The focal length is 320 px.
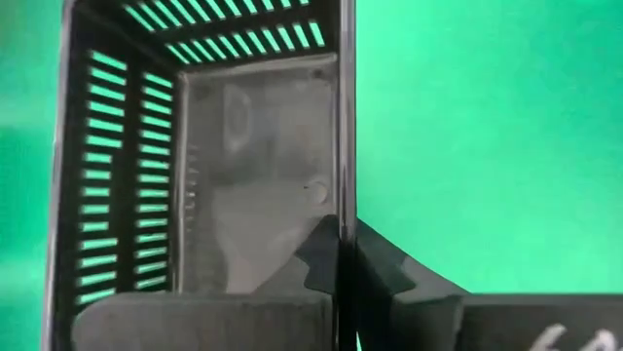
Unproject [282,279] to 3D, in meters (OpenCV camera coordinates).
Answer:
(-0.006, 0.020, 0.063)

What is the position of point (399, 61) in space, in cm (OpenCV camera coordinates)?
(6.9, -9.4, 25.4)

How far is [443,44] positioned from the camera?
0.829ft

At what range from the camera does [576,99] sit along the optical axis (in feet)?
0.793

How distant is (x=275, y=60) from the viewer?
6.95 inches

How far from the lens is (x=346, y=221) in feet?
0.311

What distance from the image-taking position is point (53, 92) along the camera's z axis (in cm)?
27.3

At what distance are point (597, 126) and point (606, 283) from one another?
118mm

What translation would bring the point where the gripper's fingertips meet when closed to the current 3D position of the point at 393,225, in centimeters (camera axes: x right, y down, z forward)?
(5.1, 1.8, 13.4)

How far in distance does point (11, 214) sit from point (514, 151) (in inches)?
16.40

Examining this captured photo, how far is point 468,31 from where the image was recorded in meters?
0.252

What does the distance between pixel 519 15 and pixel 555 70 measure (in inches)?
2.08

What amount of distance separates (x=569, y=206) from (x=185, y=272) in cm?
27.4

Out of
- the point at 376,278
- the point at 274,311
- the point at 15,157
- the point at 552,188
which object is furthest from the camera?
the point at 15,157

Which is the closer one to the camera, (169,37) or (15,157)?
(169,37)

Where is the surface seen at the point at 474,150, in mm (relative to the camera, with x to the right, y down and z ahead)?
(125, -22, 244)

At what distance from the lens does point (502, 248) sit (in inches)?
9.34

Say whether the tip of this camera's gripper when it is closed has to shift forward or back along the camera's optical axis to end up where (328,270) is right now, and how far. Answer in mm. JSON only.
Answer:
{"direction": "back", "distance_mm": 42}

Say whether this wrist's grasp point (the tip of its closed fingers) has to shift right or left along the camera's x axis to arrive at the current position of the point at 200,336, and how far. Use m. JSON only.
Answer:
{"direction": "left", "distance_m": 0.023}

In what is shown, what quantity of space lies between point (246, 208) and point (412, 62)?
178 millimetres

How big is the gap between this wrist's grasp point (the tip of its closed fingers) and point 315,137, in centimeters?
7.3

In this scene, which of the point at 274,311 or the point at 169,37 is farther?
the point at 169,37

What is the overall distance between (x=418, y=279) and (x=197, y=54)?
0.546ft

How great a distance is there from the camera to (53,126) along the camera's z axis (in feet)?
0.887

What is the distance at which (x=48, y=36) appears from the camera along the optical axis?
10.88 inches

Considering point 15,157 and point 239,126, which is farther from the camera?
point 15,157

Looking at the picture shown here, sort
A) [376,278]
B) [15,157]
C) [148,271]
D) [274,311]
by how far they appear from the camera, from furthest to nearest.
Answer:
1. [15,157]
2. [148,271]
3. [376,278]
4. [274,311]
